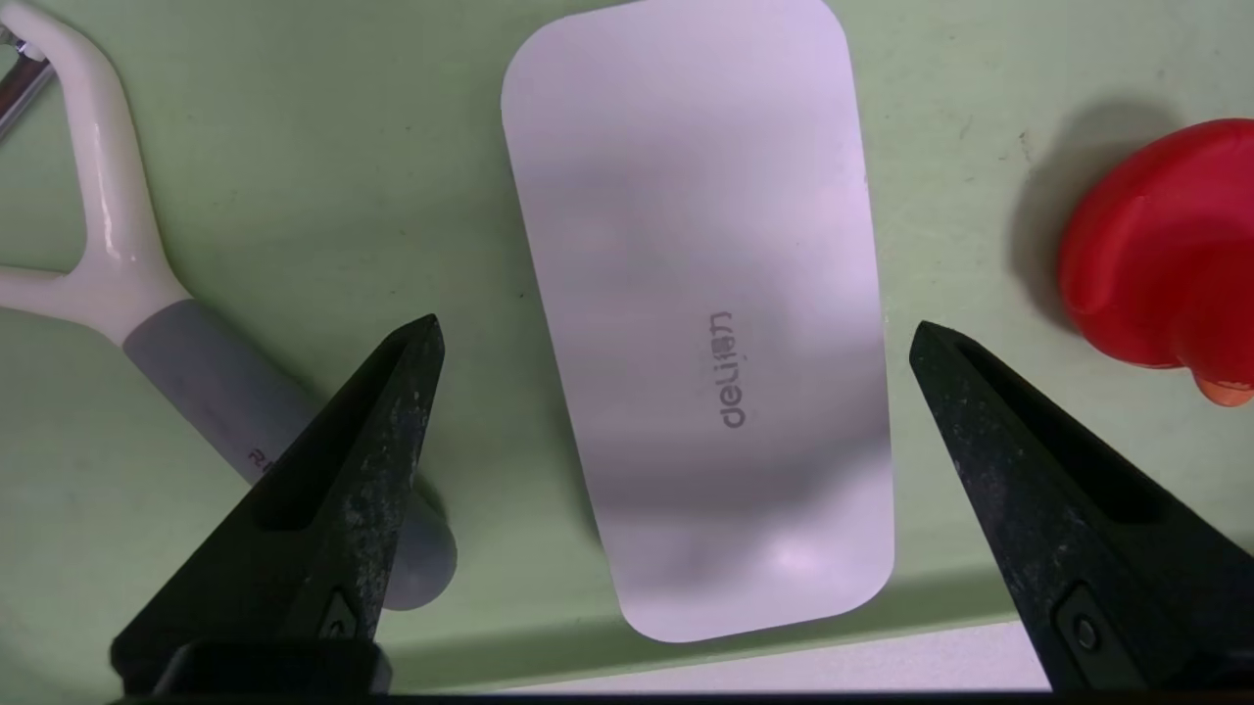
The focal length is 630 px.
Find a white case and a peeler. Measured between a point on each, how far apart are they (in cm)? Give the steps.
White case: at (705, 312), depth ≈ 11.3 cm
Peeler: at (147, 312), depth ≈ 12.8 cm
Offset across the image ≈ 11.3 cm
Depth offset = 12.8 - 11.3 = 1.5 cm
Distance = sqrt(offset across the image^2 + depth offset^2) = sqrt(11.3^2 + 1.5^2) = 11.4 cm
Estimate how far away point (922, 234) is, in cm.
14.2
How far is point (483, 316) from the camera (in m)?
0.14
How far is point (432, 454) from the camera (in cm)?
15.3
